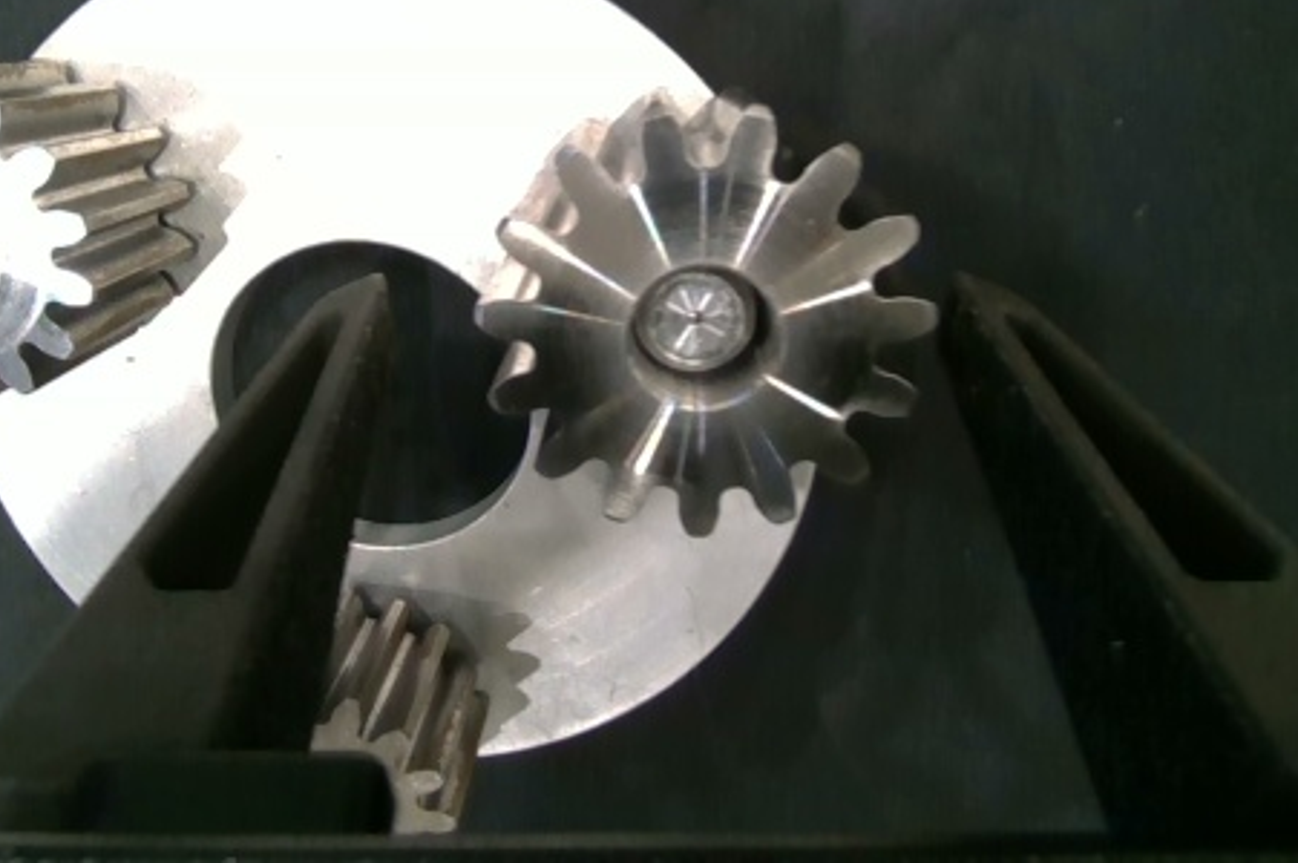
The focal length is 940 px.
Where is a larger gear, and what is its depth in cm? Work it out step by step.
Location: (695, 349)
Edges: (661, 485), (762, 107)
Size in pixels = √((762 - 661)² + (485 - 107)²) = 391 px
Real size ≈ 4.5 cm
Depth = focal length × real size / size in pixels = 940 × 4.5 / 391 = 10.8 cm
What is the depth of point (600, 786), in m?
0.173
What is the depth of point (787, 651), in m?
0.161
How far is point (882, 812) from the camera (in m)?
0.170
